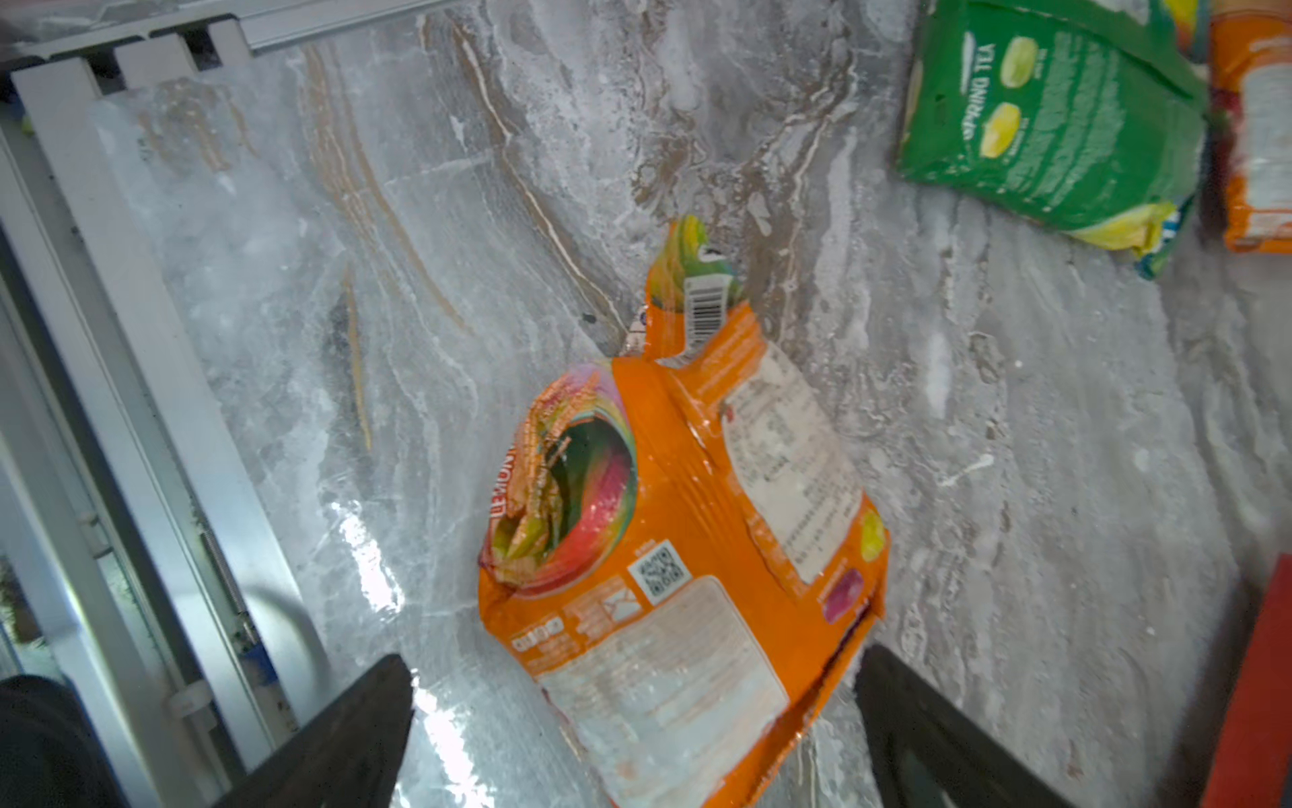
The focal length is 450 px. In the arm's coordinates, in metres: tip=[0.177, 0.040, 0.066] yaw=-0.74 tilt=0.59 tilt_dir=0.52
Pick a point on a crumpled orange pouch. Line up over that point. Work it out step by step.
Crumpled orange pouch: pixel (685, 546)
Where the gripper would land: (612, 641)
Gap right in the image ≈ 0.017 m
Gap up in the image ≈ 0.023 m
Image right, in the arm's axes = (cos(yaw), sin(yaw)) = (cos(-0.74), sin(-0.74)) = (0.738, -0.674)
Image up, in the arm's axes = (-sin(yaw), cos(yaw)) = (0.674, 0.738)
Move = gap right · image right + gap up · image up = 0.017 · (0.738, -0.674) + 0.023 · (0.674, 0.738) = (0.028, 0.006) m
New position = tip + move = (0.177, 0.040) + (0.028, 0.006) = (0.205, 0.046) m
Length of the move = √(0.028² + 0.006²) = 0.029 m
Already lined up (within 0.02 m)? 0.029 ≥ 0.02, so no
